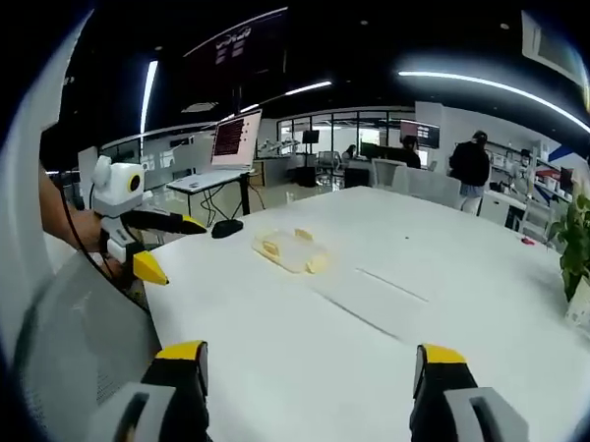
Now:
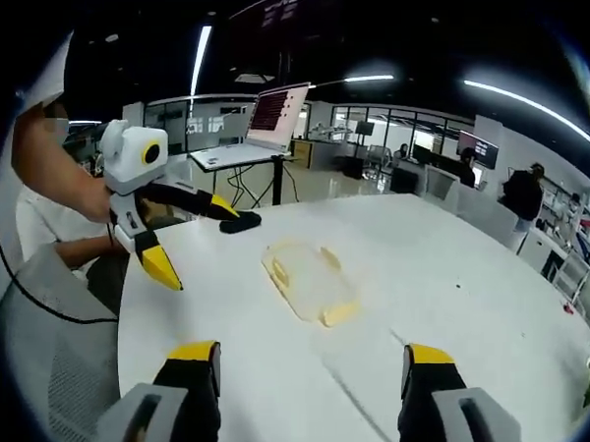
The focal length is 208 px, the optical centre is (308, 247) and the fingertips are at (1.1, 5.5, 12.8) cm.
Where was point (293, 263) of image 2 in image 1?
[278, 242]
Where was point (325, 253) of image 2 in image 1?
[299, 232]
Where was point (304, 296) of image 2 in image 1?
[291, 259]
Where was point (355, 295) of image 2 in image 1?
[328, 253]
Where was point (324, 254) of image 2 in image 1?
[298, 234]
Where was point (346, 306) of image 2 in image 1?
[322, 260]
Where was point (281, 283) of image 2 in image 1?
[272, 255]
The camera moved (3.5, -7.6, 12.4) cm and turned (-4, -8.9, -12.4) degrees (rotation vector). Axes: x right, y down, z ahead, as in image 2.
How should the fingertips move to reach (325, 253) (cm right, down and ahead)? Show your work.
In image 1: (299, 232)
Lens distortion: small
Without the rotation = (299, 232) rotated by (4, 8.9, 12.4) degrees = (336, 219)
Shift in y = 219 - 253 = -34 px
Pixels from centre = 219 - 247 = -28 px
Depth = (focal length * move down - pixels from centre * move ahead) / shift = (208 * (-7.6) - (-28) * 12.4) / (-34) = (-1580.8 - (-347.2)) / (-34) = -1233.6 / (-34) = 36.3 cm
Right of the camera ≈ 3.0 cm
Down from the camera ≈ 1.2 cm
Offset = (right, down, depth) - fingertips = (3.0, 1.2, 36.3) - (1.1, 5.5, 12.8) = (1.9, -4.3, 23.5) cm
Between the fingers? no
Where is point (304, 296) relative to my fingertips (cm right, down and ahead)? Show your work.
In image 1: (291, 259)
Lens distortion: small
Without the rotation = (291, 259) rotated by (4, 8.9, 12.4) degrees = (323, 244)
Shift in y = 244 - 296 = -52 px
Pixels from centre = 244 - 247 = -3 px
Depth = (focal length * move down - pixels from centre * move ahead) / shift = (208 * (-7.6) - (-3) * 12.4) / (-52) = (-1580.8 - (-37.2)) / (-52) = -1543.6 / (-52) = 29.7 cm
Right of the camera = (x - centre x) * depth / focal length = (304 - 308) * 29.7 / 208 = -0.6 cm
Down from the camera = (y - centre y) * depth / focal length = (296 - 247) * 29.7 / 208 = 7.0 cm
Offset = (right, down, depth) - fingertips = (-0.6, 7.0, 29.7) - (1.1, 5.5, 12.8) = (-1.7, 1.5, 16.9) cm
Between the fingers? no
